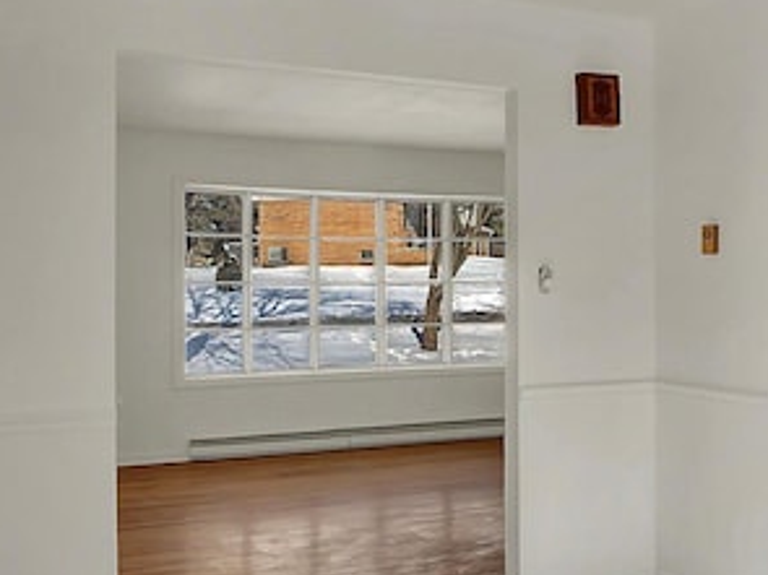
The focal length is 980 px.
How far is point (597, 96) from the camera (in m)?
4.17
